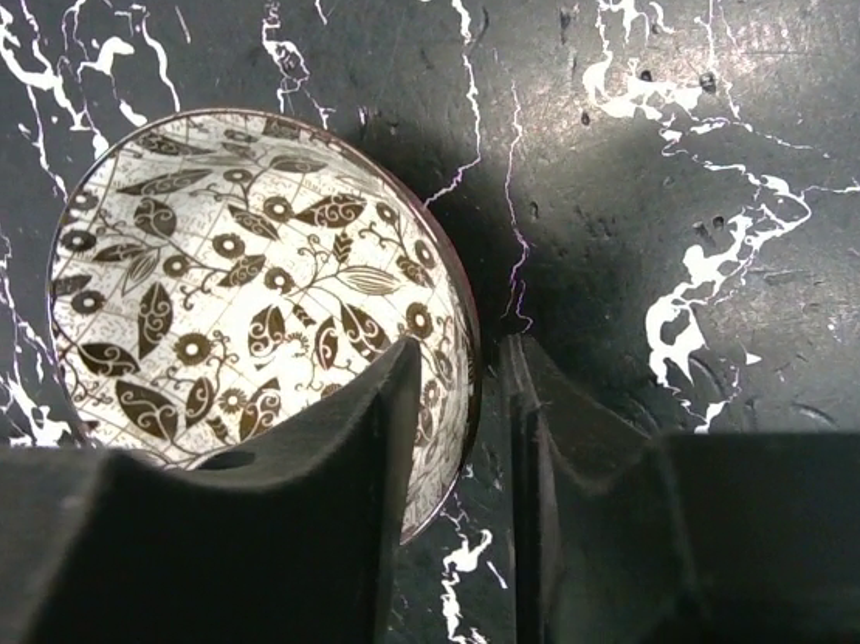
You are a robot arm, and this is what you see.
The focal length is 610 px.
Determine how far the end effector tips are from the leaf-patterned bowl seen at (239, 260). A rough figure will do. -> 74mm
